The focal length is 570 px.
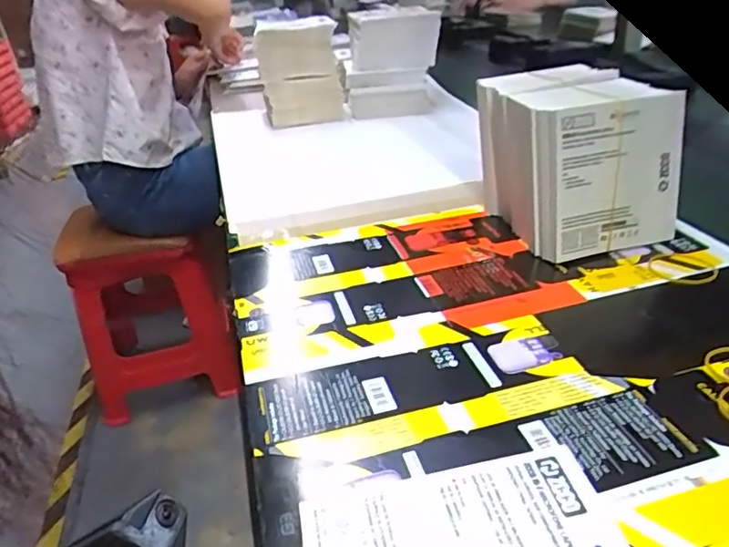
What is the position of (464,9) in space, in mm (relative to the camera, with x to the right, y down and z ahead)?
(330, -872, 1901)

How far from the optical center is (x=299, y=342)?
412 millimetres

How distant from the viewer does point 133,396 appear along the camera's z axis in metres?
1.48

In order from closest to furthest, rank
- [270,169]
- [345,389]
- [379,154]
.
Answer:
[345,389] → [379,154] → [270,169]

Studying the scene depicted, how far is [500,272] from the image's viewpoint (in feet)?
1.53

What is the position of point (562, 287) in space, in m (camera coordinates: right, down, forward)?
(0.152, 0.011, 0.441)

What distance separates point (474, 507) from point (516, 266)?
0.28m

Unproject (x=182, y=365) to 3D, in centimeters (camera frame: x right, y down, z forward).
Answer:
(-46.7, 23.5, 147.6)

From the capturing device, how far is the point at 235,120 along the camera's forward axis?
42.01 inches

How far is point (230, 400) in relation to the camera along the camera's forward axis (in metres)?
1.51

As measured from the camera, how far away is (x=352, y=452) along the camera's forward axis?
31.6 cm

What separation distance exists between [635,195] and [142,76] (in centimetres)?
114.9

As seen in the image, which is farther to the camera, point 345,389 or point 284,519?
point 345,389

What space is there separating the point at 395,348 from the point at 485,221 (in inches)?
8.11

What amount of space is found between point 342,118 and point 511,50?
1.959 feet

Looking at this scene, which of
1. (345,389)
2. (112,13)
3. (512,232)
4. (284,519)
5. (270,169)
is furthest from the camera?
(112,13)

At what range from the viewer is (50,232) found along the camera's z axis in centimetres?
140.6

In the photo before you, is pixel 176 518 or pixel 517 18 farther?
pixel 517 18

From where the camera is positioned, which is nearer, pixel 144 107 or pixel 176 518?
pixel 176 518

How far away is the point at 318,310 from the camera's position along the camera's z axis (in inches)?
17.42

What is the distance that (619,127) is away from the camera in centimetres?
44.1

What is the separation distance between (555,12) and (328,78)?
0.91 metres

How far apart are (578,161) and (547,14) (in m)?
1.31
